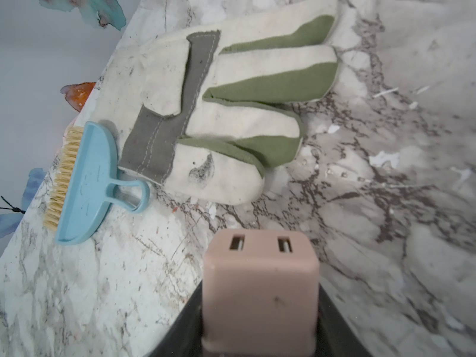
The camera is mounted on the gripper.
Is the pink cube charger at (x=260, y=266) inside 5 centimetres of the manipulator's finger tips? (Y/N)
Y
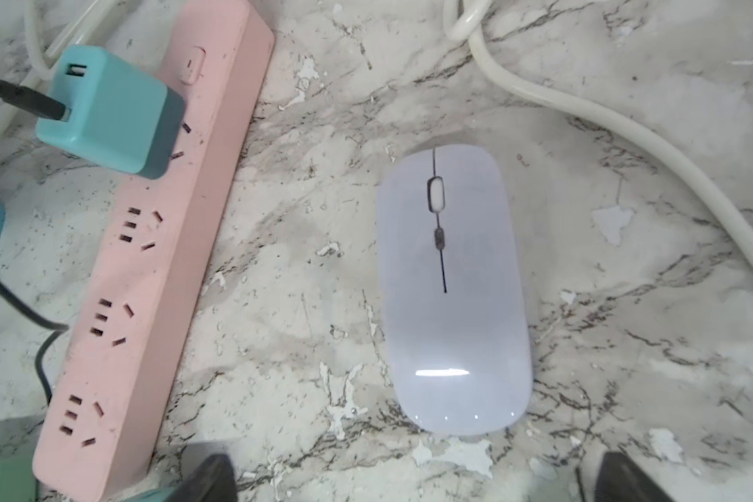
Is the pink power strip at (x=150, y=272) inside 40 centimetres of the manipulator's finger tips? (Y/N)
Y
